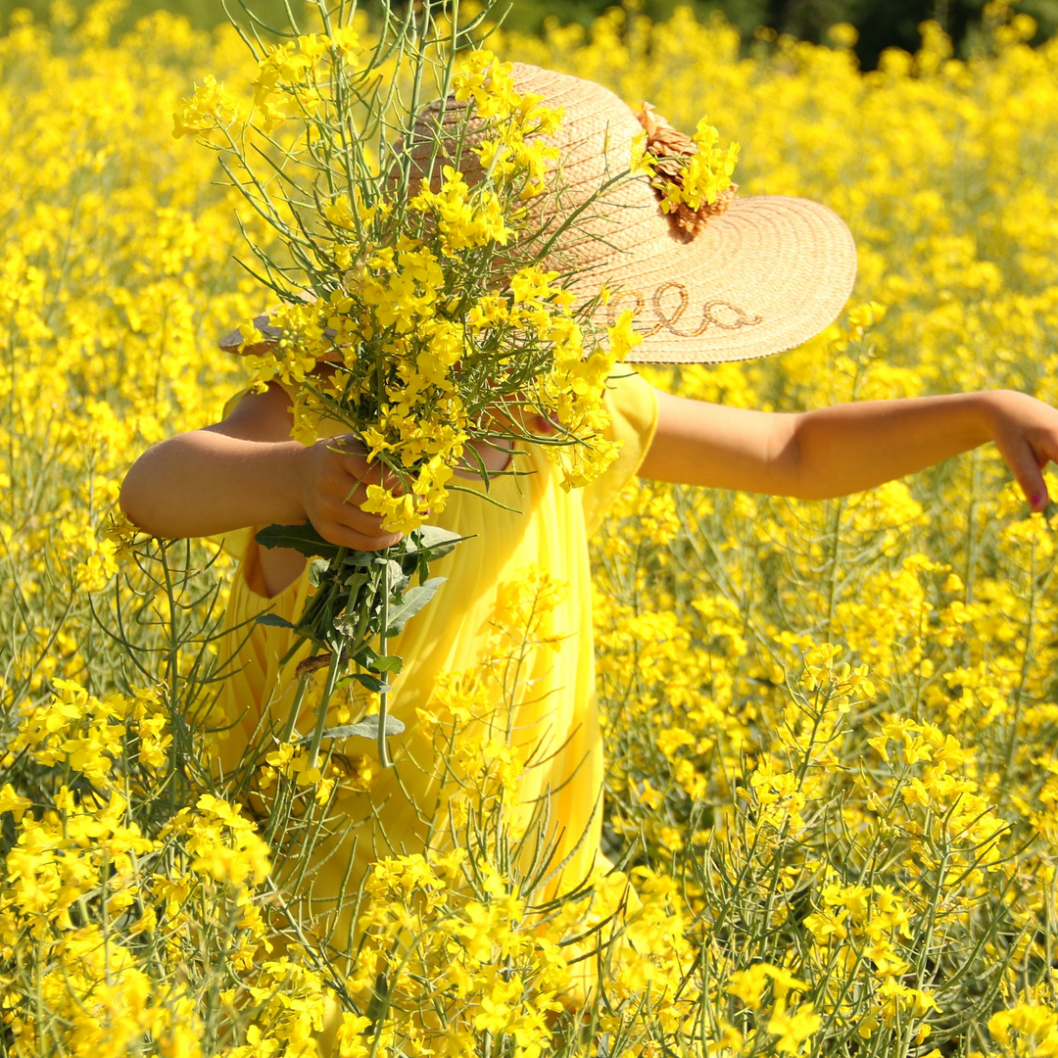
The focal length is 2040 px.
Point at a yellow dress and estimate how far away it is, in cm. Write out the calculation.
Position in the image: (444, 653)
Endpoints: (297, 891), (653, 392)
Span in the image = √((653 − 297)² + (891 − 392)²) = 613 px
Physical span ≈ 47.7 cm
Depth = focal length × physical span / span in the image = 2040 × 47.7 / 613 = 158.7 cm
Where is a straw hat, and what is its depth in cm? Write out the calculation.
Position in the image: (657, 258)
Endpoints: (428, 110), (828, 324)
Span in the image = √((828 − 428)² + (324 − 110)²) = 454 px
Physical span ≈ 33.4 cm
Depth = focal length × physical span / span in the image = 2040 × 33.4 / 454 = 150.1 cm
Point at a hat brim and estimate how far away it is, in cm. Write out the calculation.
Position in the image: (724, 286)
Endpoints: (223, 348), (852, 262)
Span in the image = √((852 − 223)² + (348 − 262)²) = 635 px
Physical span ≈ 47.9 cm
Depth = focal length × physical span / span in the image = 2040 × 47.9 / 635 = 153.9 cm
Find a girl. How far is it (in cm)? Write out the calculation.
Position in the image: (549, 524)
Endpoints: (208, 745), (850, 286)
Span in the image = √((850 − 208)² + (745 − 286)²) = 789 px
Physical span ≈ 60.5 cm
Depth = focal length × physical span / span in the image = 2040 × 60.5 / 789 = 156.4 cm
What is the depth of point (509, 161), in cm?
124.5
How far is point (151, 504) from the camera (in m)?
1.44
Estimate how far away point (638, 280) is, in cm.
148.6
